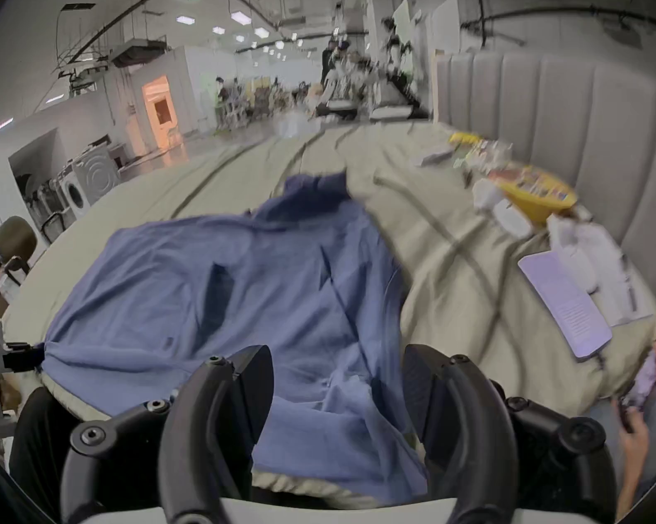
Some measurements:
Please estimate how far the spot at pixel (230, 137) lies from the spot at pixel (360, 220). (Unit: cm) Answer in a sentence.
The distance of the spot at pixel (230, 137) from the spot at pixel (360, 220) is about 517.9 centimetres.
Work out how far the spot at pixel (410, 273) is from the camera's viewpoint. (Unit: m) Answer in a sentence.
The z-distance from the camera to the spot at pixel (410, 273) is 0.270 metres.
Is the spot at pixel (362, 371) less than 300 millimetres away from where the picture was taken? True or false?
True.
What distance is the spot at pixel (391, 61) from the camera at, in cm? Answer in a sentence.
The distance between the lens and the spot at pixel (391, 61) is 187.9 centimetres.
